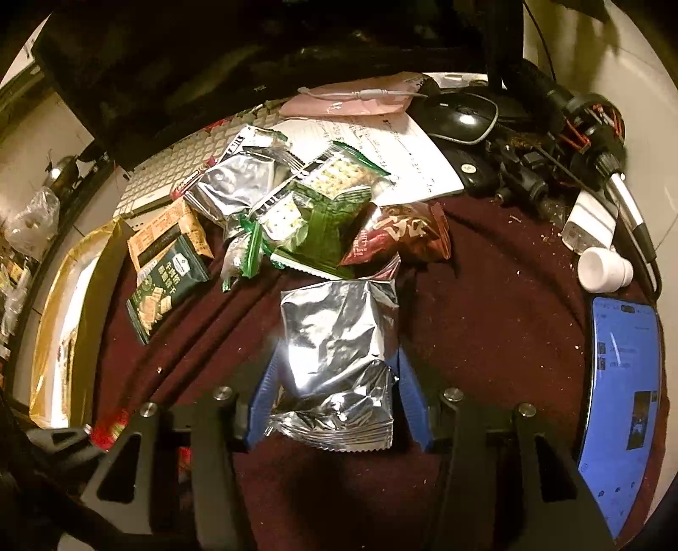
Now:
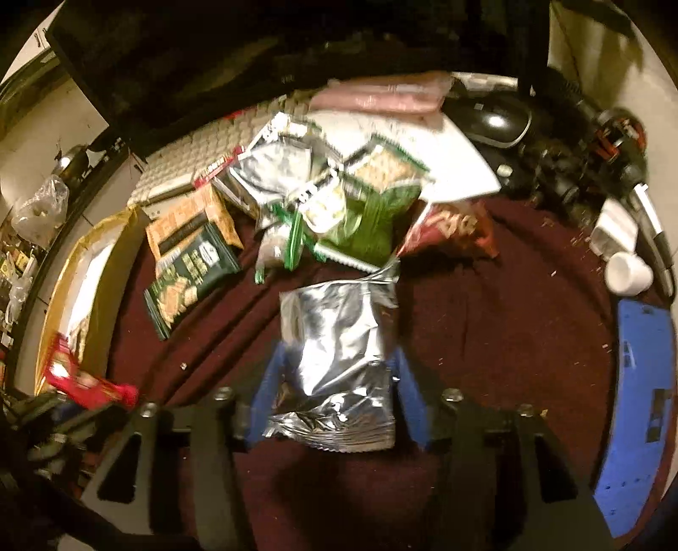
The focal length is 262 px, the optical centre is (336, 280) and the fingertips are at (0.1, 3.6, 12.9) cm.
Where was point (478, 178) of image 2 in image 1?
[441, 178]
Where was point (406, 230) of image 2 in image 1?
[354, 236]
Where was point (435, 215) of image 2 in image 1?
[385, 219]
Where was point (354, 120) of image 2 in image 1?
[320, 127]
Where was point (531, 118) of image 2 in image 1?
[498, 113]
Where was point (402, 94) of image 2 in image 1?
[366, 98]
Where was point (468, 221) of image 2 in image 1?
[418, 224]
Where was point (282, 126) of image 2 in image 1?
[249, 137]
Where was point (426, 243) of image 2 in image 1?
[375, 248]
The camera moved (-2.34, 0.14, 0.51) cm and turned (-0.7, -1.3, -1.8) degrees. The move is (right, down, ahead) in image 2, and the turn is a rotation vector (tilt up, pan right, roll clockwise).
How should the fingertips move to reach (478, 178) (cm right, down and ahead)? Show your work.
Match in image 1: (441, 178)
Lens distortion: too large to triangulate
Estimated depth ≈ 16.9 cm
Right of the camera ≈ 10.9 cm
Down from the camera ≈ -7.9 cm
From the fingertips = (right, down, depth) - fingertips = (10.9, -7.9, 16.9) - (0.1, 3.6, 12.9) = (10.8, -11.5, 4.0) cm
Would closing now pinch that exact spot? no
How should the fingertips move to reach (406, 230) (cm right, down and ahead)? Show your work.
Match in image 1: (354, 236)
Lens distortion: small
With the camera's turn undone = (354, 236) rotated by (0.7, 1.3, 1.8) degrees = (361, 233)
Shift in x = 361 - 406 = -45 px
Pixels from centre = 361 - 336 = 25 px
Depth = (focal length × move right - pixels from centre × move ahead) / shift = (262 × (-2.34) - 25 × 0.51) / (-45) = (-613.08 - 12.75) / (-45) = -625.83 / (-45) = 13.9 cm
Right of the camera ≈ 3.8 cm
Down from the camera ≈ -2.8 cm
From the fingertips = (right, down, depth) - fingertips = (3.8, -2.8, 13.9) - (0.1, 3.6, 12.9) = (3.7, -6.4, 1.0) cm
Would closing now pinch that exact spot? no
